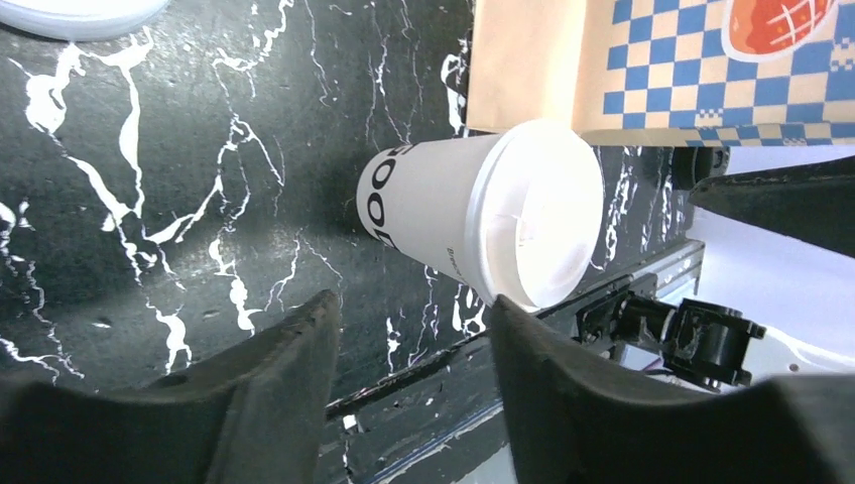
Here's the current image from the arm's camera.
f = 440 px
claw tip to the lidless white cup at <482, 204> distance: 4.9 cm
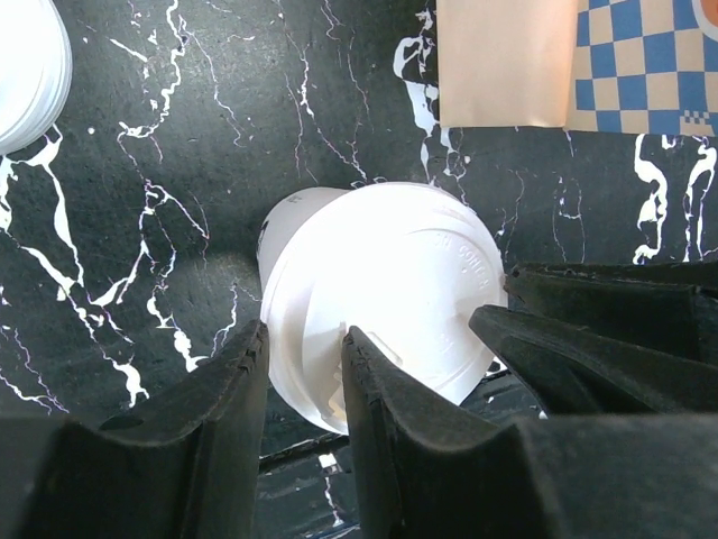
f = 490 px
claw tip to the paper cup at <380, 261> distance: 3.2 cm
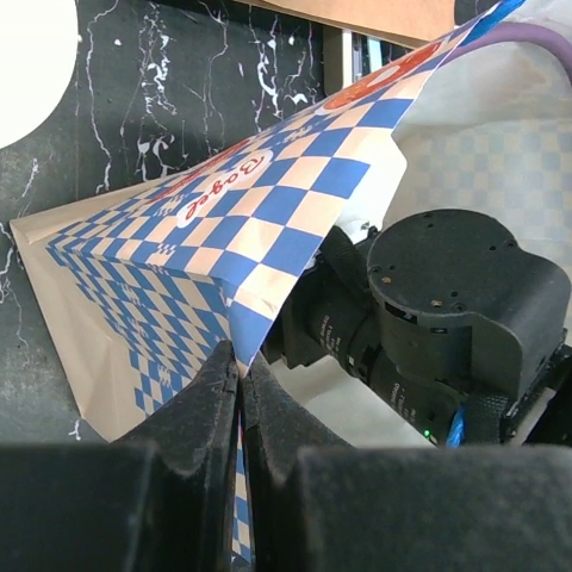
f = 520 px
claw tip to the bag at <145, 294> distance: 5.3 cm
